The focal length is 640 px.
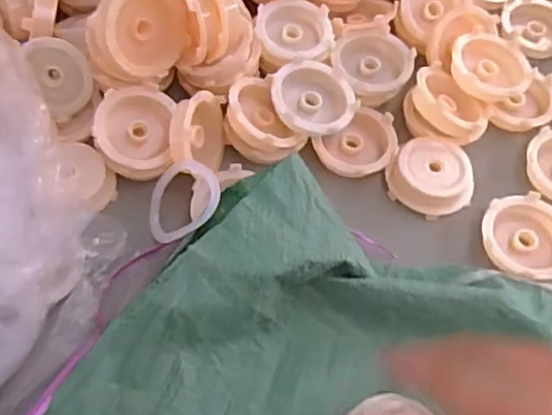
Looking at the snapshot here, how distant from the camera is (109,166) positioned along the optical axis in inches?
16.17

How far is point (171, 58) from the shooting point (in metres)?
0.429

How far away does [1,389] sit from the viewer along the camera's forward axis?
0.341 m

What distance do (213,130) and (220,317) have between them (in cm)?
13.8

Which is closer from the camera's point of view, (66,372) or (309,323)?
(66,372)

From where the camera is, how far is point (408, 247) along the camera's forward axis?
42.2 cm

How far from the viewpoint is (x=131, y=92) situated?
1.360 ft

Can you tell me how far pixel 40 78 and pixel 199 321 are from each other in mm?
202

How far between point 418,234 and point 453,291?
66 mm

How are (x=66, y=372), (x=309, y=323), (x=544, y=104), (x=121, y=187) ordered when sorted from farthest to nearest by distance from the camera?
(x=544, y=104), (x=121, y=187), (x=309, y=323), (x=66, y=372)

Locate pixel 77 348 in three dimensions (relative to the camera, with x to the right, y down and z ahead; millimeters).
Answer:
(-111, 79, 350)

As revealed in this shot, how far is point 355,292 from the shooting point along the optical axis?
1.213ft

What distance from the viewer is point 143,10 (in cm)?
40.7

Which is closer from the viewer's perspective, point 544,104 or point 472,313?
point 472,313

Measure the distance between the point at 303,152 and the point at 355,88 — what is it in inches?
2.36

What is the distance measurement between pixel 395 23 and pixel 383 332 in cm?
24.9

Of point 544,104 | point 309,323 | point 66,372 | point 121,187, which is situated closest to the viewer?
point 66,372

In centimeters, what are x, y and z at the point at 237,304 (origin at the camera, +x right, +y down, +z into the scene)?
(-2.2, 5.3, 35.4)

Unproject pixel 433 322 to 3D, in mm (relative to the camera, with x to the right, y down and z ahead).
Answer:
(91, 67, 382)

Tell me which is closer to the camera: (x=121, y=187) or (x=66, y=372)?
(x=66, y=372)

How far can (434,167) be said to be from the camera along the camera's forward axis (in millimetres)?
436

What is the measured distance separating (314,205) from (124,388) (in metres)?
0.149

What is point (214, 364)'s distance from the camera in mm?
363
